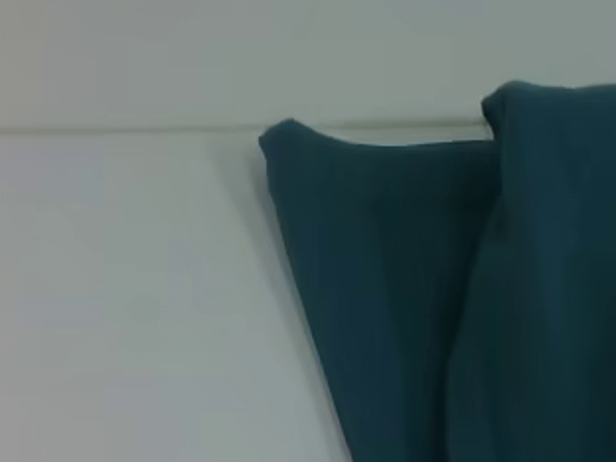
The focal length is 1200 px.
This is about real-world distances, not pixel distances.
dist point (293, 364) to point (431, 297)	0.04 m
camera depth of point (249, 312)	0.29 m
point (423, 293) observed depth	0.30 m
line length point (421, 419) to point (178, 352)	0.06 m
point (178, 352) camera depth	0.28 m
